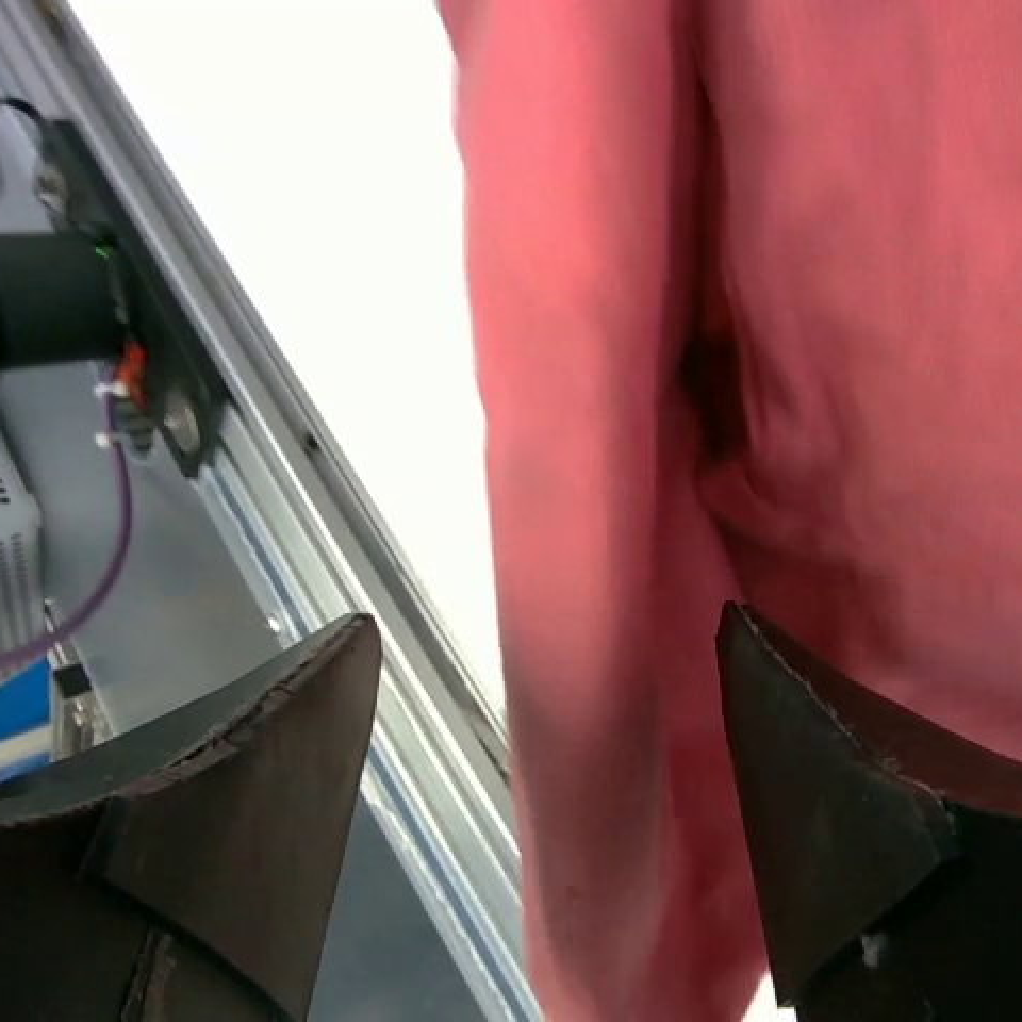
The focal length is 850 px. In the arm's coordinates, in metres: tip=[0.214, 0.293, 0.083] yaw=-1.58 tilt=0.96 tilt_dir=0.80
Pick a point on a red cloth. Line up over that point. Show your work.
Red cloth: pixel (940, 235)
Spot straight below the gripper: (547, 625)
Gap right in the picture ~ 0.045 m
Gap up in the picture ~ 0.064 m
Picture right, in the arm's axes = (cos(yaw), sin(yaw)) = (cos(-1.58), sin(-1.58)) = (-0.009, -1.000)
Picture up, in the arm's axes = (-sin(yaw), cos(yaw)) = (1.000, -0.009)
Move = gap right * picture right + gap up * picture up = 0.045 * (-0.009, -1.000) + 0.064 * (1.000, -0.009) = (0.064, -0.046) m
Goal = tip + move = (0.214, 0.293) + (0.064, -0.046) = (0.278, 0.247) m
Distance to move = sqrt(0.064**2 + (-0.046)**2) = 0.079 m
Already lined up (within 0.02 m)? 0.079 >= 0.02, so no
